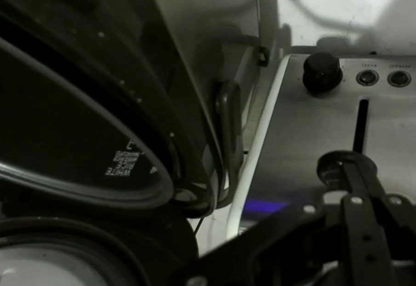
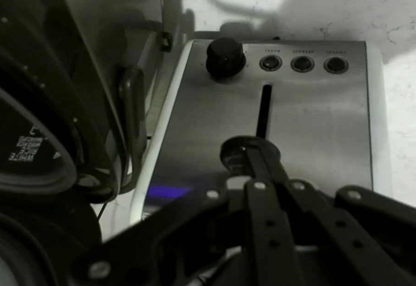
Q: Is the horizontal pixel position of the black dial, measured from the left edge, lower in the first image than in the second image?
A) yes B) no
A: B
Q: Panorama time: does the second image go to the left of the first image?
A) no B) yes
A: A
